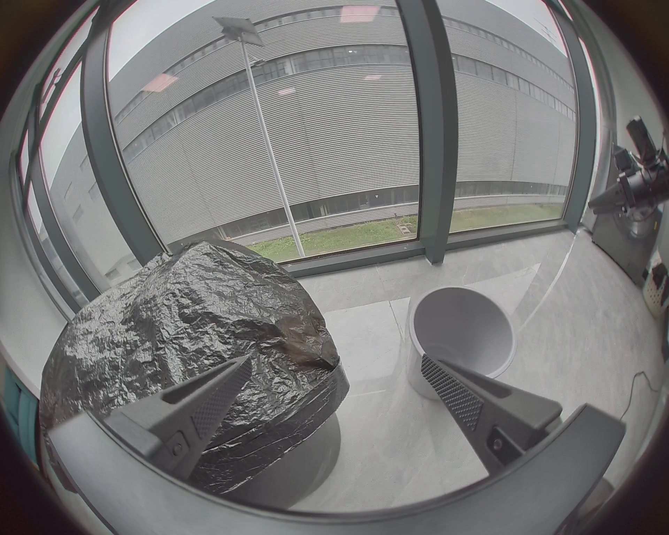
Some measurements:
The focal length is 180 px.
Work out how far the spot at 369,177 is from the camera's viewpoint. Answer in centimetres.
68.8
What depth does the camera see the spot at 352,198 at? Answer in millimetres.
740
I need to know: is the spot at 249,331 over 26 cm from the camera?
Nope
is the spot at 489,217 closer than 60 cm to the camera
Nope
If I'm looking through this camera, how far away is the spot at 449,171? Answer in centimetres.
54.3
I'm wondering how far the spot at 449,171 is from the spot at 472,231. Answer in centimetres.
48.6
